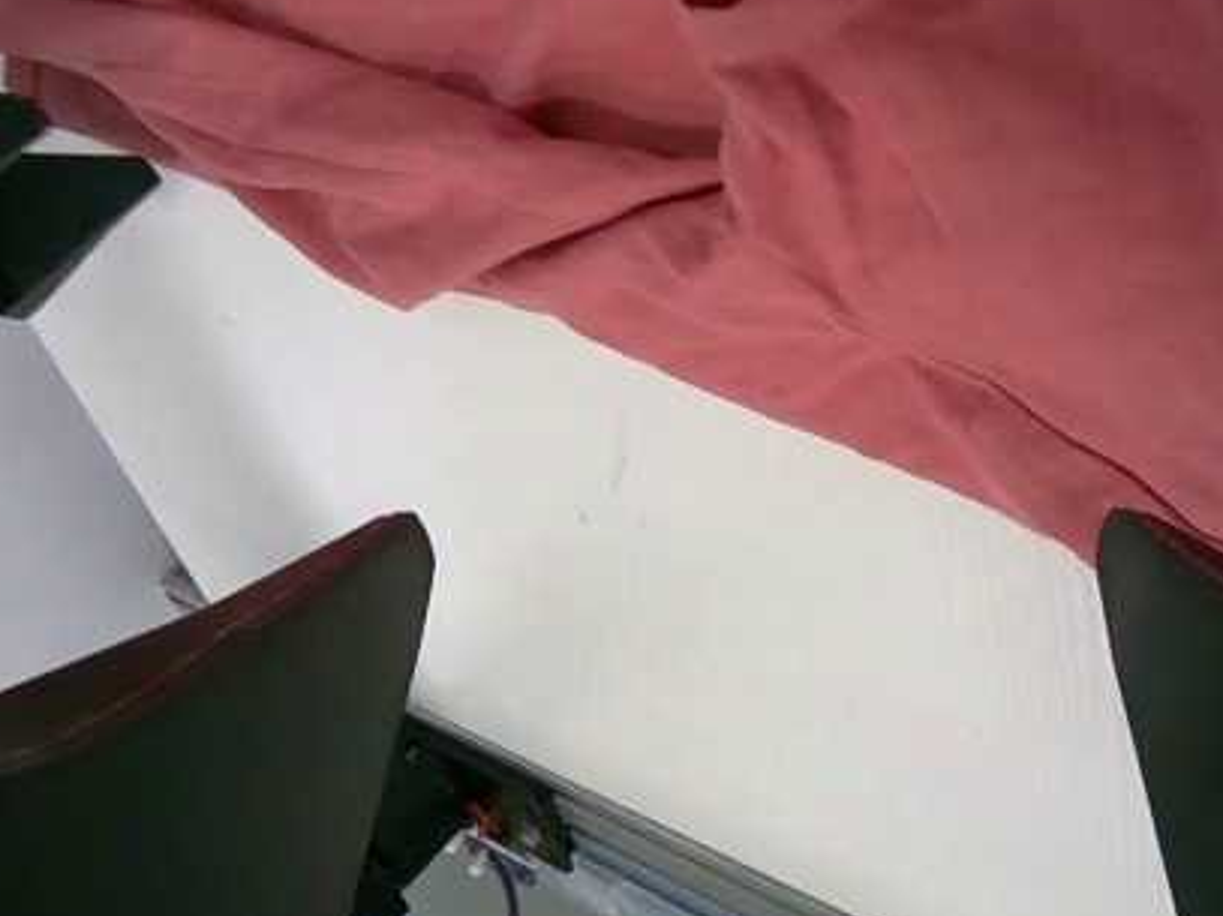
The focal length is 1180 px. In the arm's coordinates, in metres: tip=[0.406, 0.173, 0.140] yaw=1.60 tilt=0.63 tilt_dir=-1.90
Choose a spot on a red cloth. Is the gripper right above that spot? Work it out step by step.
Red cloth: at (1104, 85)
Going straight down, the gripper lands at: (1083, 184)
Offset right in the picture ≈ 0.000 m
Offset up in the picture ≈ 0.018 m
Picture right, in the arm's axes = (cos(yaw), sin(yaw)) = (cos(1.60), sin(1.60)) = (-0.029, 1.000)
Picture up, in the arm's axes = (-sin(yaw), cos(yaw)) = (-1.000, -0.029)
Move = offset right × picture right + offset up × picture up = 0.000 × (-0.029, 1.000) + 0.018 × (-1.000, -0.029) = (-0.018, -0.001) m
Goal = tip + move = (0.406, 0.173) + (-0.018, -0.001) = (0.388, 0.172) m
Length of the move = √((-0.018)² + (-0.001)²) = 0.018 m
Lined up (within 0.02 m)? 0.018 < 0.02, so yes
